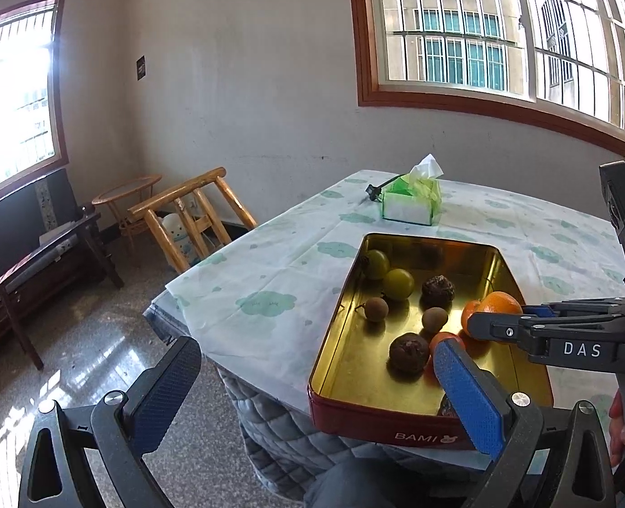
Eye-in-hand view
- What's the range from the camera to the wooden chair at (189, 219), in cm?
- Maybe 74.1 cm.
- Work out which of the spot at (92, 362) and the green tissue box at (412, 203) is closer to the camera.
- The closer one is the green tissue box at (412, 203).
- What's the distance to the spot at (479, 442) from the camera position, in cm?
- About 6.0 cm from the camera.
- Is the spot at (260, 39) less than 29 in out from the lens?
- no
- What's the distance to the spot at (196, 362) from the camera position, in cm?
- Close to 10.1 cm.
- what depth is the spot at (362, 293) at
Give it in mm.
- Somewhere near 315 mm.
